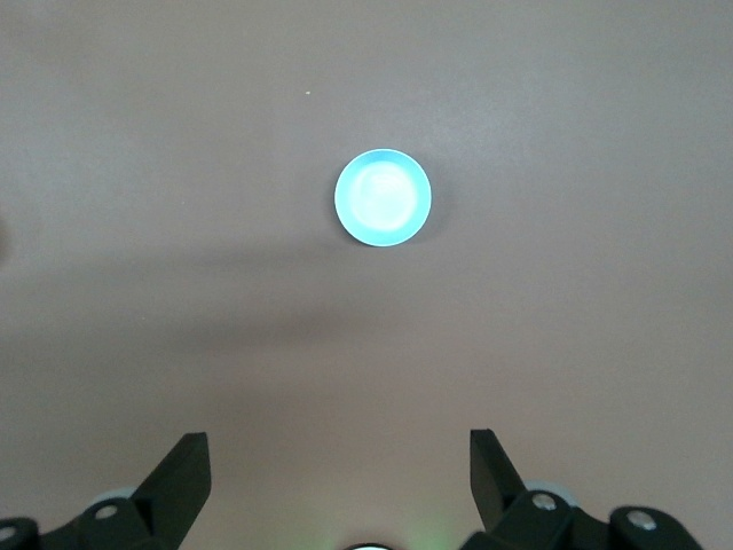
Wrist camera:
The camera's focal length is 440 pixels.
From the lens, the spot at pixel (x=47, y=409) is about 674 mm away.
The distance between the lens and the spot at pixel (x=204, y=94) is 570 mm.
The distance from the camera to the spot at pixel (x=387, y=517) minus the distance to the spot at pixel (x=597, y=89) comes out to 143 mm.
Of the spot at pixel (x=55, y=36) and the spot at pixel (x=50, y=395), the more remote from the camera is the spot at pixel (x=50, y=395).
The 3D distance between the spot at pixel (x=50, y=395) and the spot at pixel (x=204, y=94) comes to 508 mm.
